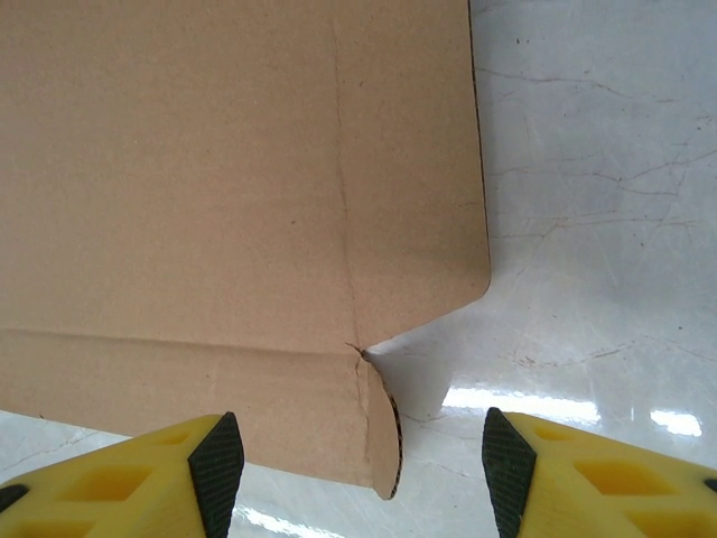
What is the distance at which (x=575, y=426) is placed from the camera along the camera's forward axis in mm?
133

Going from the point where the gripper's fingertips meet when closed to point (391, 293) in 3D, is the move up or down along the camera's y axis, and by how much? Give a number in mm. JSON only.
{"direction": "up", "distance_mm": 27}

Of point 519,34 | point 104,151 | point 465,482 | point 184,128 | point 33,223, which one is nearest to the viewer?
point 519,34

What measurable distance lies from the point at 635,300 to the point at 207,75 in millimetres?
161

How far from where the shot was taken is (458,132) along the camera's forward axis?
0.13 metres

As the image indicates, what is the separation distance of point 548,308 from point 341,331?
0.229ft

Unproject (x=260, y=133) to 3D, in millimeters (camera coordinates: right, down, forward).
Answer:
(-34, -49, 159)

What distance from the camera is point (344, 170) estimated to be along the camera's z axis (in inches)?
5.81

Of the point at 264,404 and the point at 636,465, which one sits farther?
the point at 264,404

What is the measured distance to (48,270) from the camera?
0.23 metres

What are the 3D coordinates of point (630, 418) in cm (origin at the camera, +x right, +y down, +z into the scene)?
(8.0, 4.3, 12.5)

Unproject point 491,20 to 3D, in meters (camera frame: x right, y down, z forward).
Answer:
(0.039, -0.070, 0.123)

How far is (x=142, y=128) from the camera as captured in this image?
0.18 metres

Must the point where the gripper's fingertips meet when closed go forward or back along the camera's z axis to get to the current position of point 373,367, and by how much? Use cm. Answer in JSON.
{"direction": "forward", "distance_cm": 6.4}

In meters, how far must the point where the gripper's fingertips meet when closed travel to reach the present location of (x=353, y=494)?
0.10

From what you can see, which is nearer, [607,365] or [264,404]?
[607,365]

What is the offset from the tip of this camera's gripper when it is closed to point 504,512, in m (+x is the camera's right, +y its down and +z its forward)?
(0.027, 0.010, -0.012)

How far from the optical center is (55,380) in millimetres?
240

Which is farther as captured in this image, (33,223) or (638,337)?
(33,223)

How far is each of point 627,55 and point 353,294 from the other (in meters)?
0.10

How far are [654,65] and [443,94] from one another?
0.05m

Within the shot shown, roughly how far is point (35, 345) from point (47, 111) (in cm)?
12.7

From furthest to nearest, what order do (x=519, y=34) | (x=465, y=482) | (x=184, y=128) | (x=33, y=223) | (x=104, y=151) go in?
(x=33, y=223) → (x=104, y=151) → (x=184, y=128) → (x=465, y=482) → (x=519, y=34)

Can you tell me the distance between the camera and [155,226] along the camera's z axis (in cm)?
18.9

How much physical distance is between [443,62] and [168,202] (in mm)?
122

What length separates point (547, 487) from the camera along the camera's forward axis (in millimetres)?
63

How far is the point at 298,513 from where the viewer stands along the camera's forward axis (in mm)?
185
